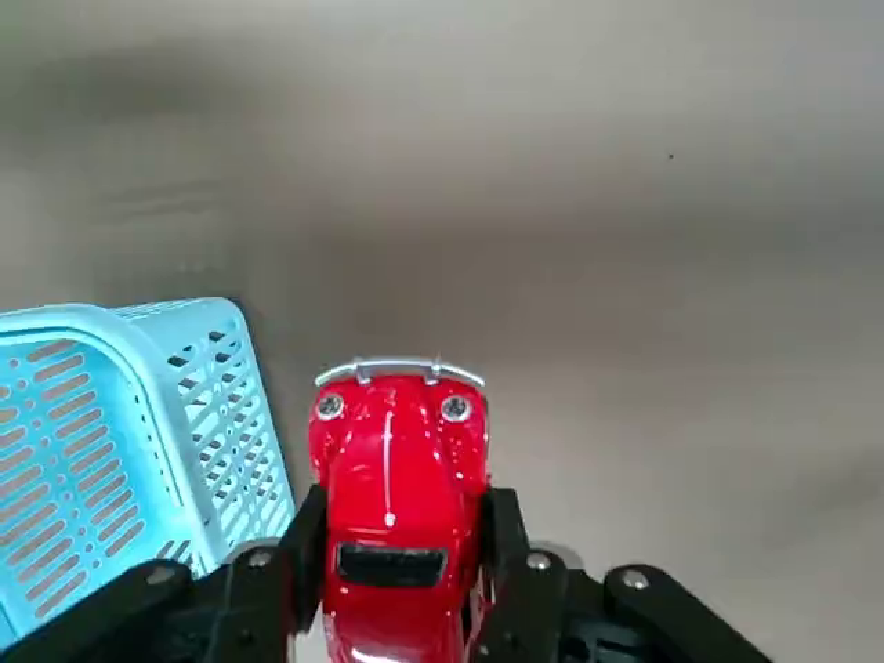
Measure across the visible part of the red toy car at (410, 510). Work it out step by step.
Actual span ≈ 3.6 cm
Opposite edges: (328, 511), (479, 510)
Span in the image = √((479 - 328)² + (511 - 510)²) = 151 px
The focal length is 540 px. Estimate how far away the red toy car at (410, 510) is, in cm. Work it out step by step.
Depth = focal length × actual span / span in the image = 540 × 3.6 / 151 = 12.9 cm
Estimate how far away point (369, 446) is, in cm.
12.9
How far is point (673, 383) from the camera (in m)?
0.47
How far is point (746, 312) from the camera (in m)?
0.44
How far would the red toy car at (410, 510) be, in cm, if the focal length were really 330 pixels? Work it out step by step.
Depth = focal length × actual span / span in the image = 330 × 3.6 / 151 = 7.9 cm
